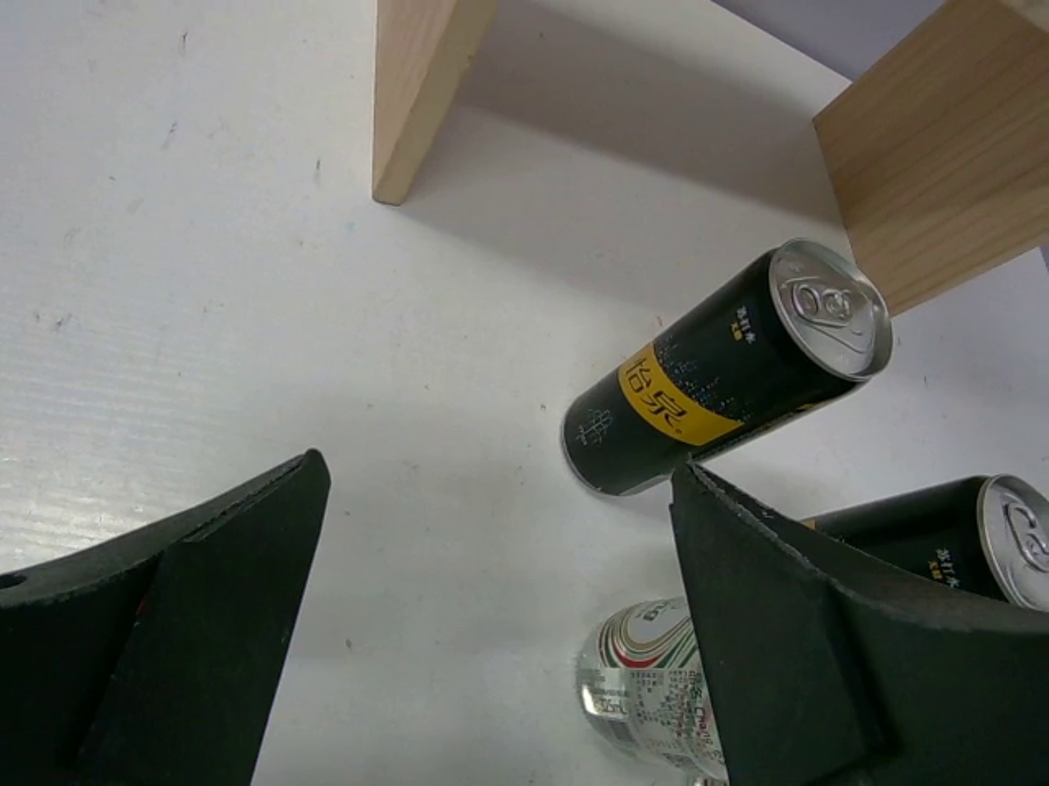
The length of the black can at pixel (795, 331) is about 151 millimeters.
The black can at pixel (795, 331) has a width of 52 millimeters.
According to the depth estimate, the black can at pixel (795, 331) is 201 millimeters from the camera.
